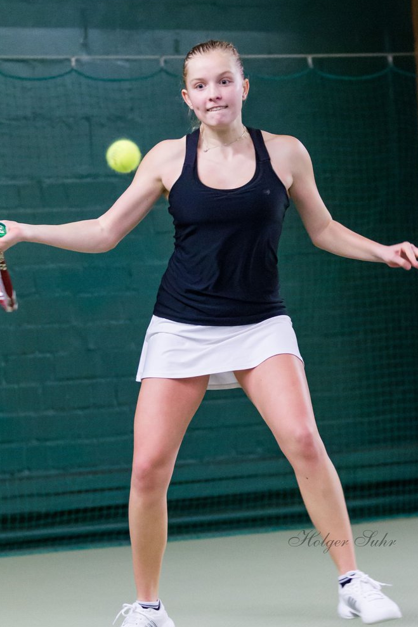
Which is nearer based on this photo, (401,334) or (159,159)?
(159,159)

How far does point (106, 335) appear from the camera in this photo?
10.6 m

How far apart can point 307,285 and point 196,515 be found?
141 centimetres

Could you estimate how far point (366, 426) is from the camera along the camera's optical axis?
1121 cm

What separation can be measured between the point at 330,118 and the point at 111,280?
1.55 metres

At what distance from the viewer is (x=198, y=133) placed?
604 centimetres

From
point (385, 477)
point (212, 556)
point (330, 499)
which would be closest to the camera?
point (330, 499)

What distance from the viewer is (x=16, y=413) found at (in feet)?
34.0

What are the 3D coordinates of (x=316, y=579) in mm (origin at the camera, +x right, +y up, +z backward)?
(394, -977, -7897)

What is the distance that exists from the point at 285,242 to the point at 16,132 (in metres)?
1.58

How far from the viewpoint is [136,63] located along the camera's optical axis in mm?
10935

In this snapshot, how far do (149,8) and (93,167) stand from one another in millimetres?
944

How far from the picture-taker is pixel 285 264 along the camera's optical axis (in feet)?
36.6

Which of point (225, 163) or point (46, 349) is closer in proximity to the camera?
point (225, 163)

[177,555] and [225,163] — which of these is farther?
[177,555]

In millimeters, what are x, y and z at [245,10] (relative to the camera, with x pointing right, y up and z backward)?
(192, 1584, -11260)

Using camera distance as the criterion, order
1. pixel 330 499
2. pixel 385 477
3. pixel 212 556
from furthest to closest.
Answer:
pixel 385 477
pixel 212 556
pixel 330 499

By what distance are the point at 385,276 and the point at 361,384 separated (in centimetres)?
60

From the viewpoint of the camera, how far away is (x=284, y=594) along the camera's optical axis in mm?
7397

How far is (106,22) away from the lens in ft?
35.7

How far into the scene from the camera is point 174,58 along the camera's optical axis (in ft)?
35.5

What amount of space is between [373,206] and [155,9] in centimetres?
154

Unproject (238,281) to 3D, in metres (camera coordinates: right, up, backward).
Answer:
(0.08, 0.09, -5.79)
